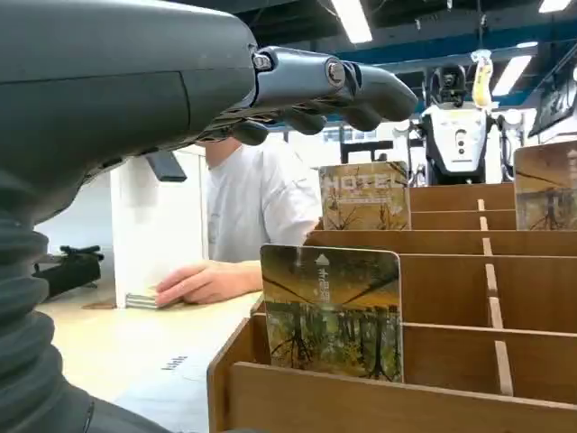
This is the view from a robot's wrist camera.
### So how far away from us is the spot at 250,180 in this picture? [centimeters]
72.1 centimeters.

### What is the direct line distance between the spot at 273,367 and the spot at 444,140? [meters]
1.901 meters.

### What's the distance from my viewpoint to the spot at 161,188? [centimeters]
61.3 centimeters.

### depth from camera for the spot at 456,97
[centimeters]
186.3 centimeters.

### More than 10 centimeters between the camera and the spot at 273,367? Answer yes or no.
Yes.

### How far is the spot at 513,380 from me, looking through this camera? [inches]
4.9 inches.

